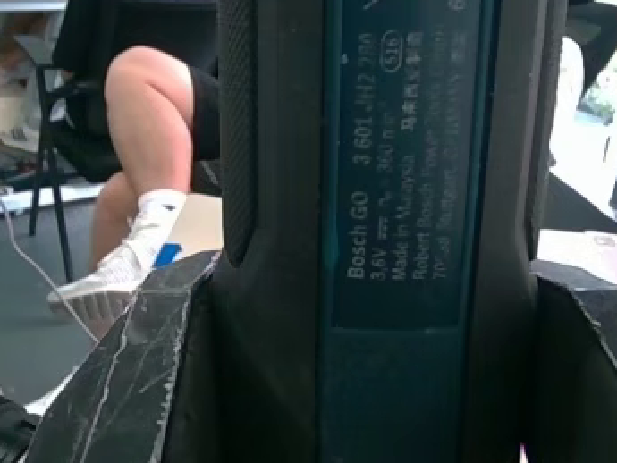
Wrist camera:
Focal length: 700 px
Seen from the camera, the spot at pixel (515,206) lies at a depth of 6.9 centimetres.
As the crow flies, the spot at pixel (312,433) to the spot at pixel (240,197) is 2.6 centimetres.
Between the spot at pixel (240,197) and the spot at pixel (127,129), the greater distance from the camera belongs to the spot at pixel (127,129).
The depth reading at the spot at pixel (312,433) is 7.4 centimetres.
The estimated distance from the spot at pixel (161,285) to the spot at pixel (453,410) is 3.5 centimetres.
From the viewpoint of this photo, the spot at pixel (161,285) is 8.1 centimetres away.
